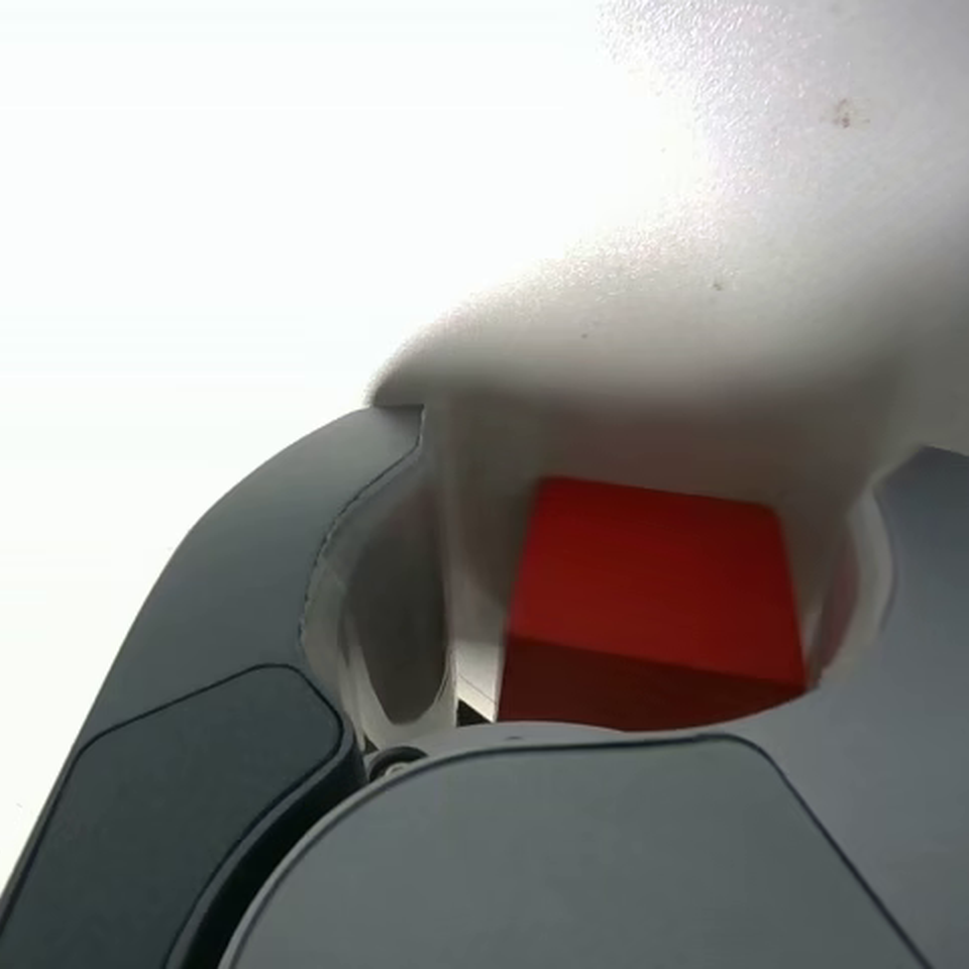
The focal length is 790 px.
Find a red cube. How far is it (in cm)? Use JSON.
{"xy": [651, 606], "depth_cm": 11.1}
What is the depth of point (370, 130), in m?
0.11
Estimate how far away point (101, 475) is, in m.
0.17
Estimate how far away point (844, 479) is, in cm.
12.6
